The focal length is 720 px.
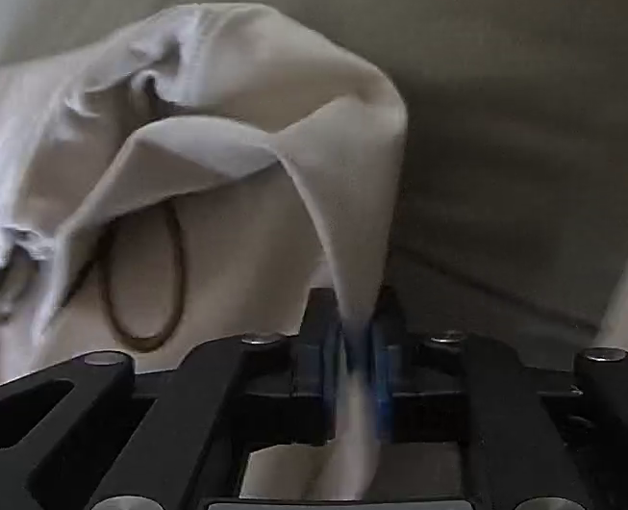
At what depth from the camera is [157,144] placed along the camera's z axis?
0.148 m

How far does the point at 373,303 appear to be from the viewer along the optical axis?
12.1 cm

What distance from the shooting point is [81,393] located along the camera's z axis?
0.082 meters

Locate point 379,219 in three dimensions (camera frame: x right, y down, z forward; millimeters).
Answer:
(11, -6, 124)

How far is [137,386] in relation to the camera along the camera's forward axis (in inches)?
3.56

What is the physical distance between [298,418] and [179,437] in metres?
0.022

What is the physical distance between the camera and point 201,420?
0.250 ft

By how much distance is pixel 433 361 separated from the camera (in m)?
0.098

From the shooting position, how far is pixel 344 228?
121 mm

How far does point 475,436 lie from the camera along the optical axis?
0.074 metres

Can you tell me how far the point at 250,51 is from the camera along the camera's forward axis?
0.459 ft

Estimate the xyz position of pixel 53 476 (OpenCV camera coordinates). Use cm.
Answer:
(-2.7, 2.3, 6.8)

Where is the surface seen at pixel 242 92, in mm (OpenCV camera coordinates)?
(-15, -33, 142)
